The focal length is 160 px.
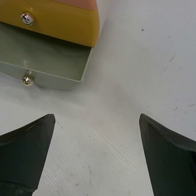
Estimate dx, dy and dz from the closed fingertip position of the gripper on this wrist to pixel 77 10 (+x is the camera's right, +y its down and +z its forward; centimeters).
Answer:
(-2.8, -14.4, 8.2)

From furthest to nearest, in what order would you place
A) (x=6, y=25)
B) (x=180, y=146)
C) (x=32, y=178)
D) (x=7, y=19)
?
(x=6, y=25) → (x=7, y=19) → (x=32, y=178) → (x=180, y=146)

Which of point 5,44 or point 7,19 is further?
point 5,44

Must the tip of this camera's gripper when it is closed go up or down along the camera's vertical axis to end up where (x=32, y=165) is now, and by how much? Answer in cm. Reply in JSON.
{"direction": "down", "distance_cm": 2.5}

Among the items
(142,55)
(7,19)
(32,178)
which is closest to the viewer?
(32,178)

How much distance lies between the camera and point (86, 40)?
282 millimetres

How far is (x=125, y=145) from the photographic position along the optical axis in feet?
1.080

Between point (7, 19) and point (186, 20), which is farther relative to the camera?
point (186, 20)

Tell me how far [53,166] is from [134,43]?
1.141 ft

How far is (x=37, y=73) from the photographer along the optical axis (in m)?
0.289

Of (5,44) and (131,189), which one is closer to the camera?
(131,189)

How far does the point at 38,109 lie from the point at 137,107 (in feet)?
0.716

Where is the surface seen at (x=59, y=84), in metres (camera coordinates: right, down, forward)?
(-0.073, -0.026, 0.306)

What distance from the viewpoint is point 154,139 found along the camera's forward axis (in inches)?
4.21

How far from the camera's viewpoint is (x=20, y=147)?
9.1 centimetres

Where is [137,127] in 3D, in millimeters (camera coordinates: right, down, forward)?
(84, 63, 342)

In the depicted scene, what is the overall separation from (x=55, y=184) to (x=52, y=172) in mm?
23

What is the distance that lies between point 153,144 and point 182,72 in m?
0.342

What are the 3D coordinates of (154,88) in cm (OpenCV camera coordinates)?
(13.5, -2.3, 37.3)

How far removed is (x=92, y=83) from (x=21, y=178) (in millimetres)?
294

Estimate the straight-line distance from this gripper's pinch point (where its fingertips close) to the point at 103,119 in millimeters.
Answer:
200

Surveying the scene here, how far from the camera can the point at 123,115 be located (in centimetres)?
35.0

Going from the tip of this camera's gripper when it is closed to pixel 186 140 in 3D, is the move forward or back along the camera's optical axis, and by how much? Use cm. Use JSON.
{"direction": "back", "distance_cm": 6.4}

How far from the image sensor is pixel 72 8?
9.06 inches

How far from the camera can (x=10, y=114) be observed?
1.139 feet

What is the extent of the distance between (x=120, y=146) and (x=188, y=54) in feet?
0.975

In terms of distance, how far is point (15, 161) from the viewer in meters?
0.086
